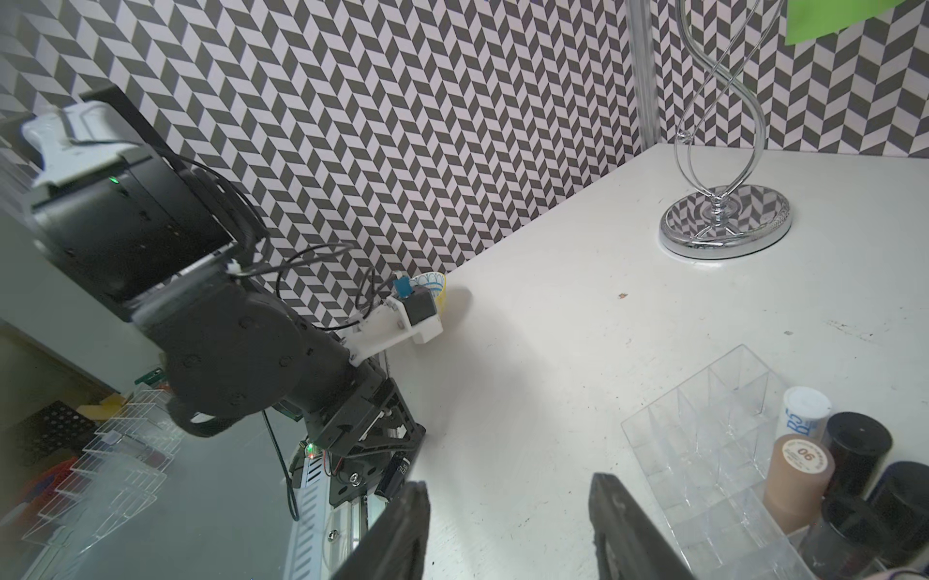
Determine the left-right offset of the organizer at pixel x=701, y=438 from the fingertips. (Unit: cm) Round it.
17 centimetres right, more or less.
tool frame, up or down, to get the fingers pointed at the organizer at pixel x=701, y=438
It's down in the gripper's frame.
